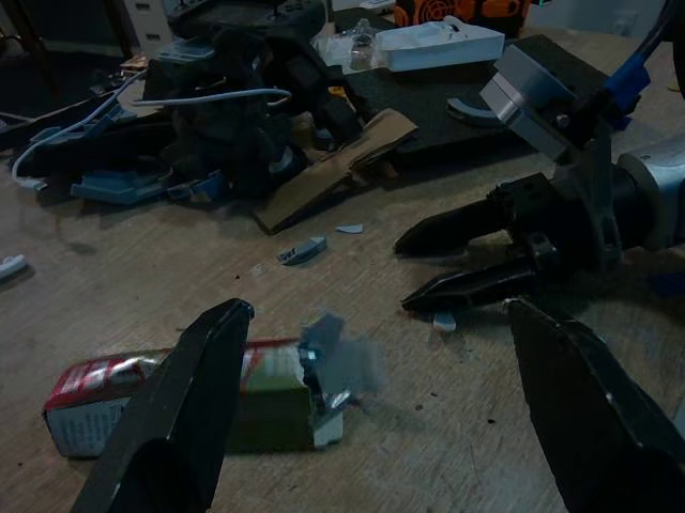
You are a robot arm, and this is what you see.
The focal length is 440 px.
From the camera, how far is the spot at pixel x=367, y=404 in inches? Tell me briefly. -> Estimated at 8.8 inches.
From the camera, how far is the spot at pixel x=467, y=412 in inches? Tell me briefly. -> Estimated at 8.6 inches.
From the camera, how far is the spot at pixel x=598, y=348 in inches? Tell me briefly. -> Estimated at 3.1 inches.
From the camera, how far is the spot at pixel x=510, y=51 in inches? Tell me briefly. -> Estimated at 8.6 inches.
